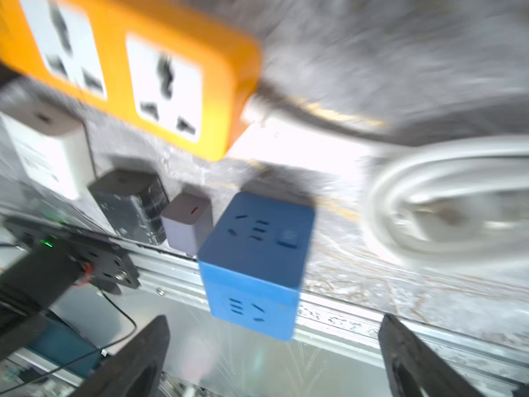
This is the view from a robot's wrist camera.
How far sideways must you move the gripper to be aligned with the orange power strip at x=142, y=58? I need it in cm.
left: 5.6
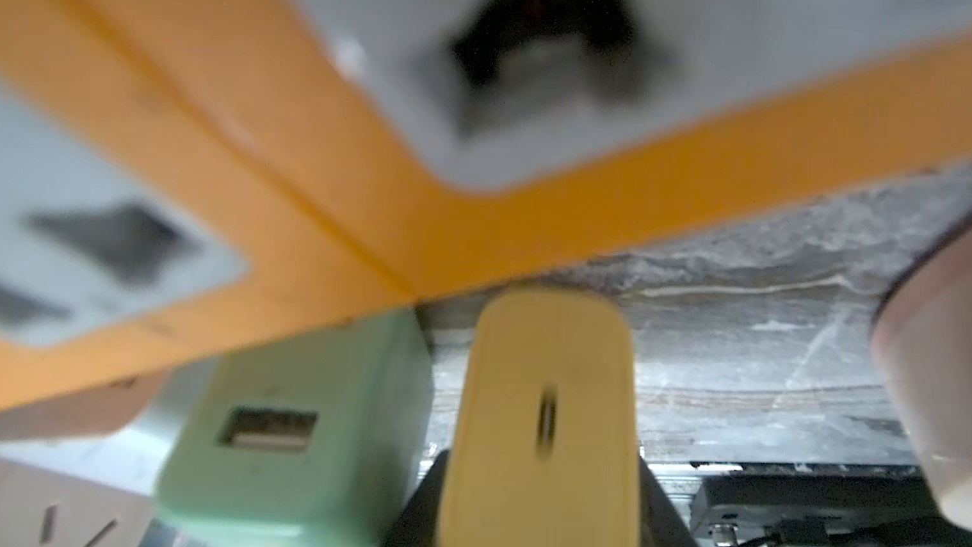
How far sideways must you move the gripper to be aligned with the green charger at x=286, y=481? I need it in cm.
left: 3.6
